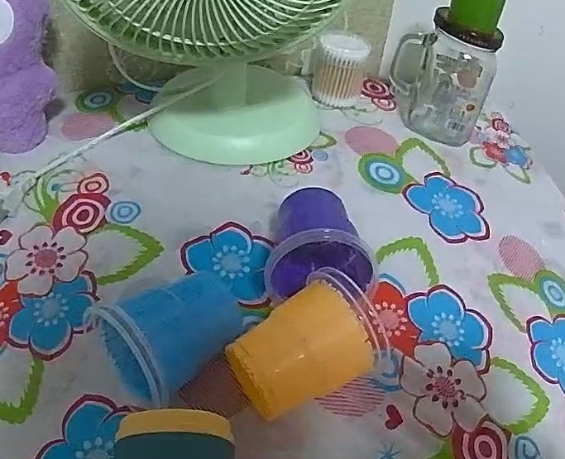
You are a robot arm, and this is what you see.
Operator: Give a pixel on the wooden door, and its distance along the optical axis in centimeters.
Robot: There isn't a wooden door in this view.
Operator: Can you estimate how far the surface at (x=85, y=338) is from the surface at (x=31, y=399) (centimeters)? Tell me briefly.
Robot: Around 6.0 cm, point to point.
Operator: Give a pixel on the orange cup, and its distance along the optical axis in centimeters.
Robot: (x=301, y=349), 28.7 cm
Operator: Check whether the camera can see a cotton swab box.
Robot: yes
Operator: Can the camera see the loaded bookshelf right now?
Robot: no
